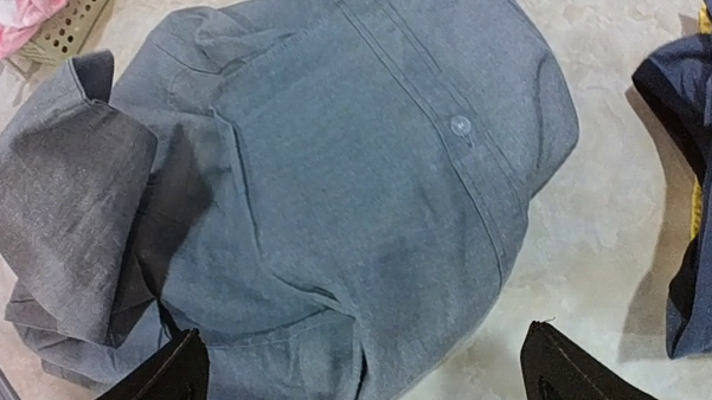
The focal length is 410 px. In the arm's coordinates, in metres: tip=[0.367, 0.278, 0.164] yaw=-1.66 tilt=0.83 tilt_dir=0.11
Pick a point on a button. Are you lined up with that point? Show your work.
Button: pixel (460, 124)
Spot straight below the gripper: (405, 330)
Error right in the image: about 0.034 m
Error up in the image: about 0.106 m
Image right, in the arm's axes = (cos(yaw), sin(yaw)) = (cos(-1.66), sin(-1.66)) = (-0.089, -0.996)
Image up, in the arm's axes = (-sin(yaw), cos(yaw)) = (0.996, -0.089)
Move = error right * image right + error up * image up = 0.034 * (-0.089, -0.996) + 0.106 * (0.996, -0.089) = (0.103, -0.043) m
Target = tip + move = (0.367, 0.278) + (0.103, -0.043) = (0.470, 0.235) m
Length of the move = sqrt(0.103^2 + (-0.043)^2) = 0.112 m
Lined up (within 0.02 m)? 0.112 >= 0.02, so no
